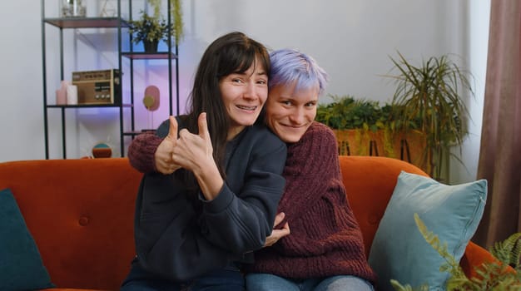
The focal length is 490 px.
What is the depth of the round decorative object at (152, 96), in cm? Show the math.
Opposite edges: (151, 85), (151, 111)
Real size: about 23.4 cm
Size in the image = 111 - 85 = 26 px
Depth = focal length * real size / size in the image = 490 * 23.4 / 26 = 441.0 cm
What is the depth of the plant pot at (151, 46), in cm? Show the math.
Opposite edges: (143, 46), (158, 46)
Real size: about 12.1 cm
Size in the image = 158 - 143 = 15 px
Depth = focal length * real size / size in the image = 490 * 12.1 / 15 = 395.3 cm
